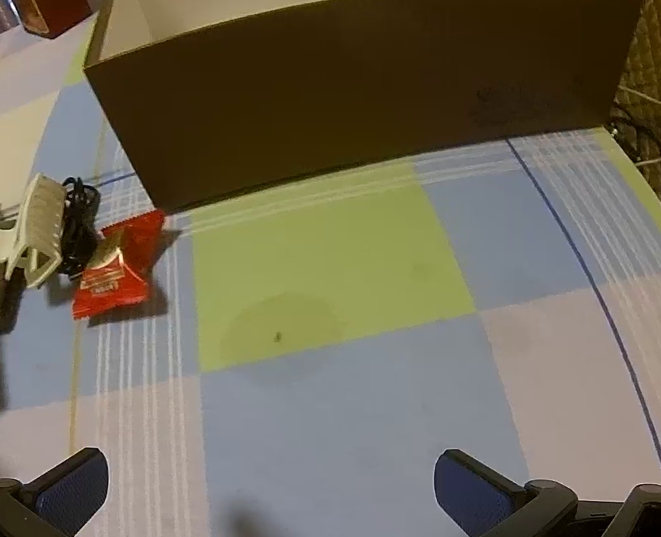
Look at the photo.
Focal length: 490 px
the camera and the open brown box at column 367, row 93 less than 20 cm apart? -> no
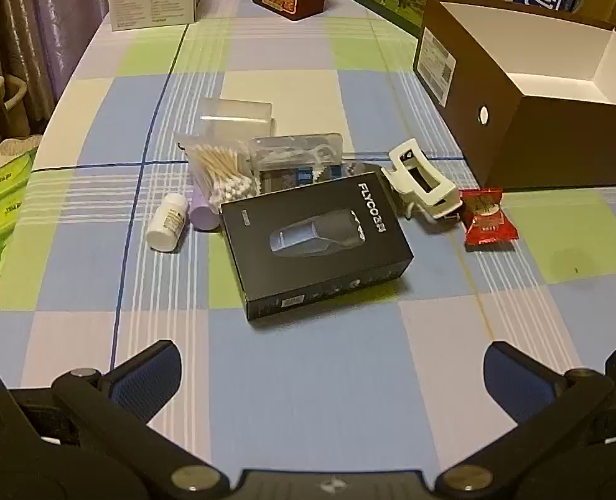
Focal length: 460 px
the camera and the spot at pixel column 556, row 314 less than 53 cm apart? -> yes
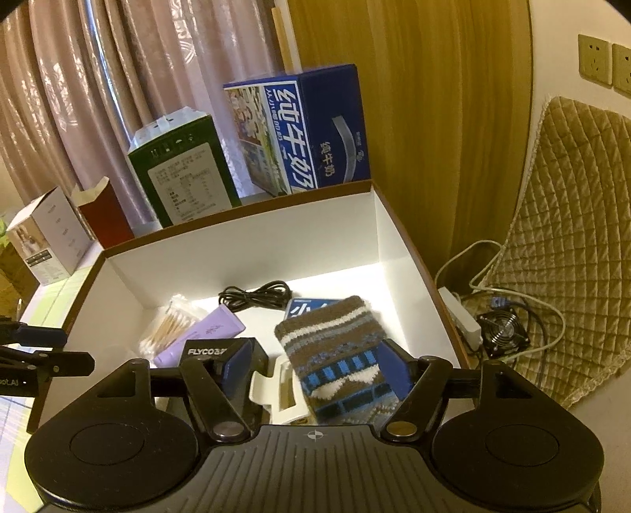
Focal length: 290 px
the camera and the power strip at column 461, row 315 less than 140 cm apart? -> yes
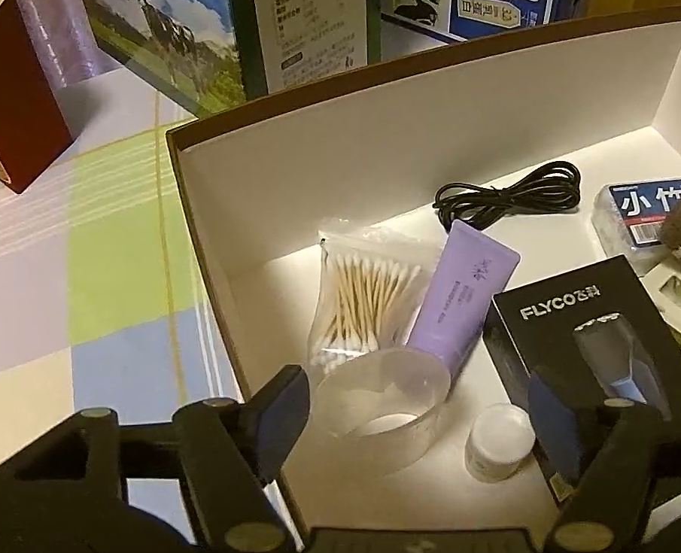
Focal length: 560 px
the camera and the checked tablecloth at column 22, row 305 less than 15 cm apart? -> no
